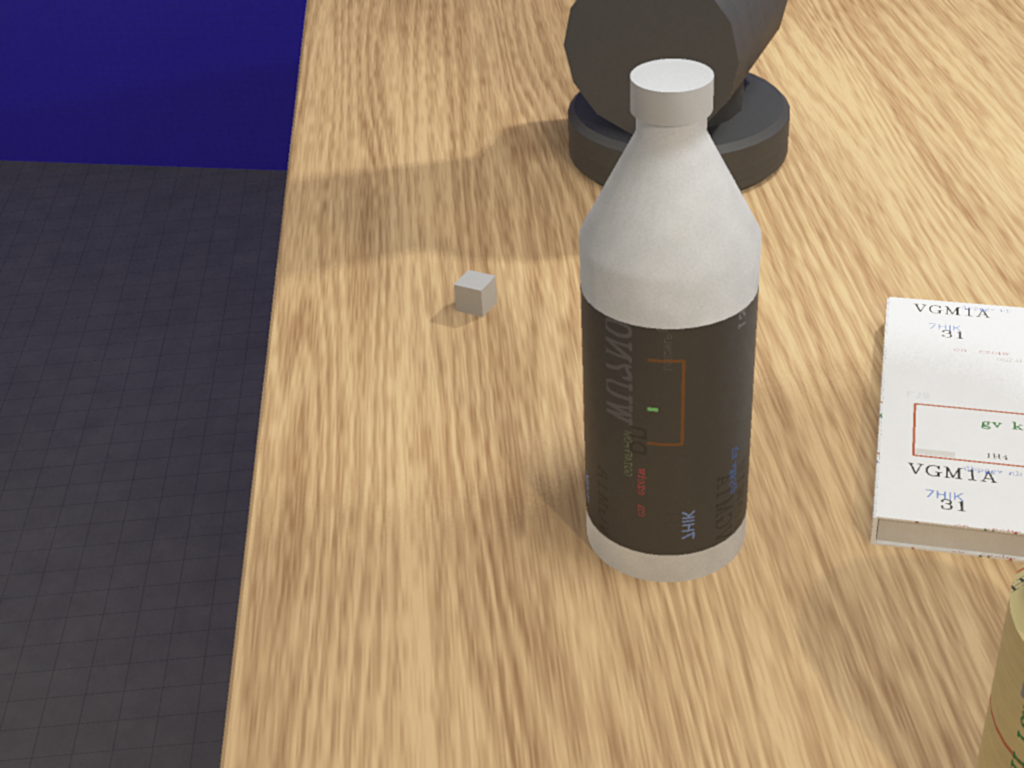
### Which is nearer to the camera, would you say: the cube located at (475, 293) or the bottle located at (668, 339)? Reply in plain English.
Comparing how far the cube located at (475, 293) and the bottle located at (668, 339) are from the camera, the nearer is the bottle.

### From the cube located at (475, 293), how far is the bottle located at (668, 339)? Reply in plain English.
distance from the cube located at (475, 293) to the bottle located at (668, 339) is roughly 0.258m

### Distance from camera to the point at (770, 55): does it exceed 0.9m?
yes

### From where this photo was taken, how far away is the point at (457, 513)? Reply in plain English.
Judging by eye, the point at (457, 513) is 0.665m from the camera.

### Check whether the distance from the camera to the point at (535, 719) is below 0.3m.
no

